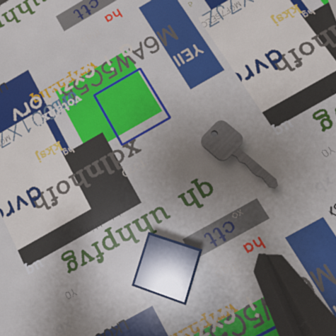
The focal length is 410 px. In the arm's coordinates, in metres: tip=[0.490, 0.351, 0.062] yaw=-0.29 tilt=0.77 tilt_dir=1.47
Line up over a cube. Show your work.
Cube: at (167, 268)
Where the gripper would land, going straight down: (143, 254)
Offset right in the image: about 0.012 m
Offset up in the image: about -0.008 m
Image right, in the arm's axes = (cos(yaw), sin(yaw)) = (cos(-0.29), sin(-0.29)) = (0.958, -0.286)
Image up, in the arm's axes = (-sin(yaw), cos(yaw)) = (0.286, 0.958)
Move = offset right * image right + offset up * image up = 0.012 * (0.958, -0.286) + (-0.008) * (0.286, 0.958) = (0.009, -0.011) m
Target = tip + move = (0.490, 0.351) + (0.009, -0.011) = (0.499, 0.340) m
Length of the move = sqrt(0.009^2 + (-0.011)^2) = 0.014 m
Lined up before moving (within 0.02 m)? 0.014 < 0.02, so yes
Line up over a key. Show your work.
Key: at (231, 147)
Where the gripper would land, going straight down: (143, 254)
Offset right in the image: about 0.049 m
Offset up in the image: about 0.060 m
Image right, in the arm's axes = (cos(yaw), sin(yaw)) = (cos(-0.29), sin(-0.29)) = (0.958, -0.286)
Image up, in the arm's axes = (-sin(yaw), cos(yaw)) = (0.286, 0.958)
Move = offset right * image right + offset up * image up = 0.049 * (0.958, -0.286) + 0.060 * (0.286, 0.958) = (0.064, 0.043) m
Target = tip + move = (0.490, 0.351) + (0.064, 0.043) = (0.554, 0.394) m
Length of the move = sqrt(0.064^2 + 0.043^2) = 0.077 m
Lined up before moving (within 0.02 m)? 0.077 >= 0.02, so no
